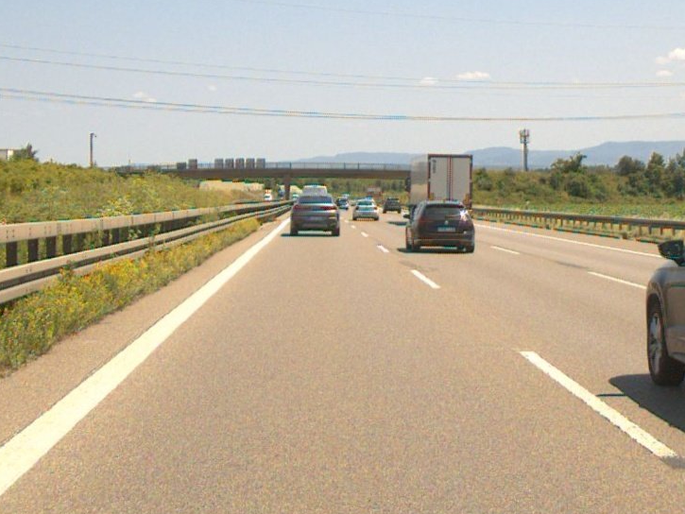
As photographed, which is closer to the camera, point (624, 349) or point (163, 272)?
point (624, 349)

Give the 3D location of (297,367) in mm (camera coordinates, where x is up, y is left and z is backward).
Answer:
(-936, 406, -13743)

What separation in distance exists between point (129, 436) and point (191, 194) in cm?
3504

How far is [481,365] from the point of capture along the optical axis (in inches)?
552

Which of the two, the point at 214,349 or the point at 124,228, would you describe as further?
the point at 124,228

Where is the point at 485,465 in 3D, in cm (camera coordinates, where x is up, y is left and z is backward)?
(-114, -82, -884)

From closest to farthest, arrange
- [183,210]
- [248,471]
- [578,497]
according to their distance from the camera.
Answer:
1. [578,497]
2. [248,471]
3. [183,210]

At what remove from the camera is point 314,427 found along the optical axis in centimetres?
1014

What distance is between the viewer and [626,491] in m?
7.98

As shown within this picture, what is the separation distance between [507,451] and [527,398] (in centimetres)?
247

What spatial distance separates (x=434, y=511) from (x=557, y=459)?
5.72 feet

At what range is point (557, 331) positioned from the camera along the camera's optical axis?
17.7 metres

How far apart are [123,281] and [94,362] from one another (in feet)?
21.0

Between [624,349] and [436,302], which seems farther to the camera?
[436,302]

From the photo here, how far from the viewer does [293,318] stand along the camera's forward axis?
19049 mm

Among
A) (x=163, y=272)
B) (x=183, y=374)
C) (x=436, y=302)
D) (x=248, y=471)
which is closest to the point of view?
(x=248, y=471)

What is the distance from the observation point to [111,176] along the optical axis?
35619mm

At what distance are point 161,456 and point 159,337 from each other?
733 cm

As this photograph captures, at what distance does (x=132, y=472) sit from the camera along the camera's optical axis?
330 inches

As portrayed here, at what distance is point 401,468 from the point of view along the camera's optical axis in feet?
28.6

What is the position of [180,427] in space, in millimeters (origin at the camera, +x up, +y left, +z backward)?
(-1062, 1053, -10022)

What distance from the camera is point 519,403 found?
1147 cm

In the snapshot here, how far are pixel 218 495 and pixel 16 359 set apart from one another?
20.1 ft
